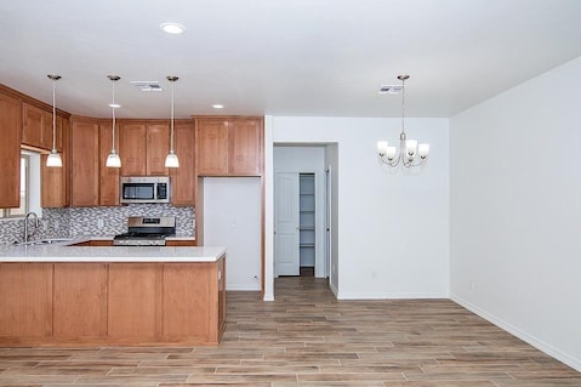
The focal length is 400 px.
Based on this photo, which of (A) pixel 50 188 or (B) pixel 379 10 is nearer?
(B) pixel 379 10

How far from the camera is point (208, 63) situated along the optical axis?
363 centimetres

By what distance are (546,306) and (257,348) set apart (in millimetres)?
2873

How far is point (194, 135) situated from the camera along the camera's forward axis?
19.5ft

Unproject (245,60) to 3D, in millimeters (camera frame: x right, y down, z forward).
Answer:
(-396, -1169, 3536)

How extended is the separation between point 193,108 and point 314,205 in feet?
11.8

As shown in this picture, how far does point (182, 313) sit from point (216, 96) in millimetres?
2486

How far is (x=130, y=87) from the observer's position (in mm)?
4412

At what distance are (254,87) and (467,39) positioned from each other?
2.19m

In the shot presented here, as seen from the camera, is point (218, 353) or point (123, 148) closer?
point (218, 353)

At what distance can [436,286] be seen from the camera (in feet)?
19.9

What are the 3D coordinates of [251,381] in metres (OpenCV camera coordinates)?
(-0.32, 1.54, 3.24)

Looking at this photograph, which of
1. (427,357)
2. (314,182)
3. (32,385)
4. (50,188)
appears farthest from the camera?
(314,182)

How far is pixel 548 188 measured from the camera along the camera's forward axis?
3.93 m

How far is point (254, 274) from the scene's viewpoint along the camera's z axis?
21.6ft

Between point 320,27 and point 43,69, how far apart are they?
2.74 meters

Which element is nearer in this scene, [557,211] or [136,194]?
[557,211]

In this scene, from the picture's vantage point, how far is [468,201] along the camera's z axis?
5506 millimetres

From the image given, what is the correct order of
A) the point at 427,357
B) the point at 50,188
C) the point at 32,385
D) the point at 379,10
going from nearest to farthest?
1. the point at 379,10
2. the point at 32,385
3. the point at 427,357
4. the point at 50,188

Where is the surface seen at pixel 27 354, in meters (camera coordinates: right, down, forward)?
(-2.51, 1.54, 3.76)

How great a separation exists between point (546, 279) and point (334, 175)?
10.9ft

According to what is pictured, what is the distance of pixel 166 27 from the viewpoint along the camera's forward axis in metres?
2.85

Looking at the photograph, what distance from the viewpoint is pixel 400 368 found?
3517mm
